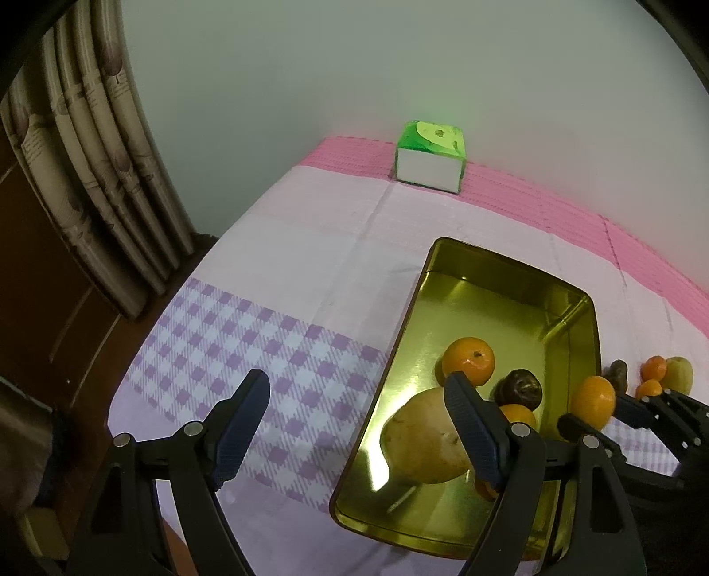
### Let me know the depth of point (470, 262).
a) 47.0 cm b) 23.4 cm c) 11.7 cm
b) 23.4 cm

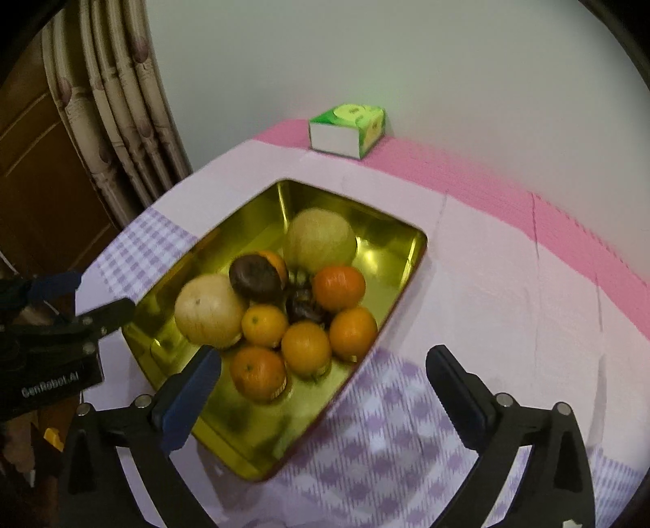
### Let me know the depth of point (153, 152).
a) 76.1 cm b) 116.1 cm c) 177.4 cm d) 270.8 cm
a) 76.1 cm

